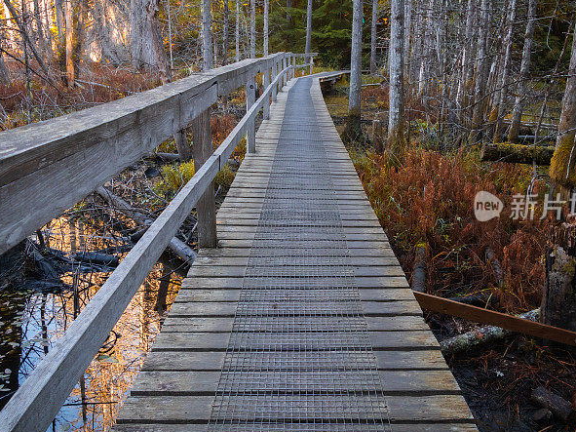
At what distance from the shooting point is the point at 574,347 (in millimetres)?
4831

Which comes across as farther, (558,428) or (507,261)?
(507,261)

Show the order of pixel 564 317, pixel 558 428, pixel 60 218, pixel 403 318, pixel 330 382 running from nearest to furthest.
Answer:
pixel 330 382 < pixel 403 318 < pixel 558 428 < pixel 564 317 < pixel 60 218

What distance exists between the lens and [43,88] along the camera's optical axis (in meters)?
15.5

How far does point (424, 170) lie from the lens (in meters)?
8.14

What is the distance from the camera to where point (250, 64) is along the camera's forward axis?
7.33 meters

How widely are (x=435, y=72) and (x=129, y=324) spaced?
17.2m

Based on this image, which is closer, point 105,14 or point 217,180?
point 217,180

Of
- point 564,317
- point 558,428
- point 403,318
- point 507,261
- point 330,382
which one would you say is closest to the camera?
point 330,382

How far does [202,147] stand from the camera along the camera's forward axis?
13.6 ft

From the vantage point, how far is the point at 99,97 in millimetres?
16511

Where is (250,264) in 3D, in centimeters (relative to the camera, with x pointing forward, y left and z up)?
(420, 32, -42)

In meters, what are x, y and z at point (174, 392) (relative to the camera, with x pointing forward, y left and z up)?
(2.60, 0.60, -0.93)

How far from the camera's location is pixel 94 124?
180cm

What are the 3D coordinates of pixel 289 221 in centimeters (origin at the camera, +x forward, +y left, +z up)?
(523, -2, -6)

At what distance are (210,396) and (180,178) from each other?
7.26m

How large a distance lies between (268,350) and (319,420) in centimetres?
65

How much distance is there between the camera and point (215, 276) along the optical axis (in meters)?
3.99

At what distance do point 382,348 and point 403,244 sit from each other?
12.6 ft

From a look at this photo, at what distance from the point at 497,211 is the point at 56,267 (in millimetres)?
6552

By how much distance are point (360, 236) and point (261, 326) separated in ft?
6.48

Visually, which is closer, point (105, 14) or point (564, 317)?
point (564, 317)

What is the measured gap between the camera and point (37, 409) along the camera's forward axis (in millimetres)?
1319
